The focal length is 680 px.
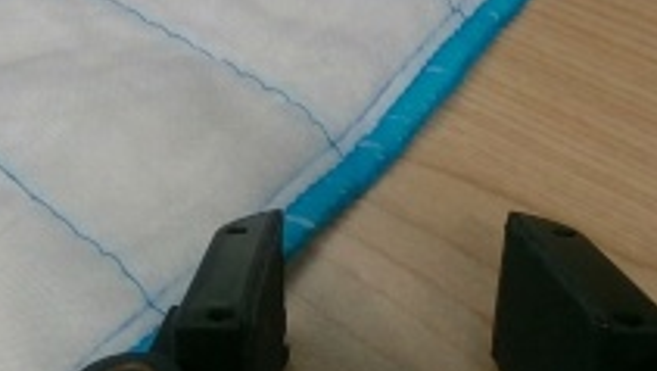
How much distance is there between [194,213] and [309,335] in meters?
0.032

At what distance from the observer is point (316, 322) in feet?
0.371

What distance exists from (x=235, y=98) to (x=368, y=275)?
0.048m

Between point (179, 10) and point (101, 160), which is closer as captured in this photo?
point (101, 160)

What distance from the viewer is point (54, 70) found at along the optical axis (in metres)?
0.145

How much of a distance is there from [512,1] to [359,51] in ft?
0.123

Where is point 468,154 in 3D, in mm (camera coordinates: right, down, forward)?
(27, -6, 132)

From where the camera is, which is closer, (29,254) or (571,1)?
(29,254)

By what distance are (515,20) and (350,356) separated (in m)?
0.086

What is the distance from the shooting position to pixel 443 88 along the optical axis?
141 millimetres

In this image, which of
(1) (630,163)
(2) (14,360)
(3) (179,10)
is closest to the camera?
(2) (14,360)

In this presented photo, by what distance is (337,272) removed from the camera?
0.118 m

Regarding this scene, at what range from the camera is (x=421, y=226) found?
12.3cm

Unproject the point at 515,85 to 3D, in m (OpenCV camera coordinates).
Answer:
(0.038, -0.020, 0.141)

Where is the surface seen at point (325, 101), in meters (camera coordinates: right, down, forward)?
(-0.001, -0.017, 0.140)

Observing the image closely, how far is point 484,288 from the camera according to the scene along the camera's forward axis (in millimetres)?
116

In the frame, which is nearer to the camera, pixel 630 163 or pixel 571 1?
pixel 630 163

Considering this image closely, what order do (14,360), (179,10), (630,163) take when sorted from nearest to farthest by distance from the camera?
(14,360), (630,163), (179,10)

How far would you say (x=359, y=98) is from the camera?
140mm

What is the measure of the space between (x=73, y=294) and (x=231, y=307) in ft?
0.183

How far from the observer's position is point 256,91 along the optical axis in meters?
0.141

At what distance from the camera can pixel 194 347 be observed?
0.069 metres

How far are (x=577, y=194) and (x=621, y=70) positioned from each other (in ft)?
0.113
